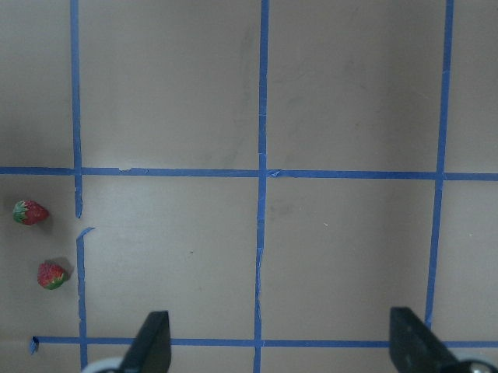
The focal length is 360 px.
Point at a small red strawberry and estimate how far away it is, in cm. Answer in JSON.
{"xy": [28, 213], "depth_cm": 45.6}
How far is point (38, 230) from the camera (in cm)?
48.7
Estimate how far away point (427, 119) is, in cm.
47.4
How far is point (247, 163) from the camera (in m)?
0.479
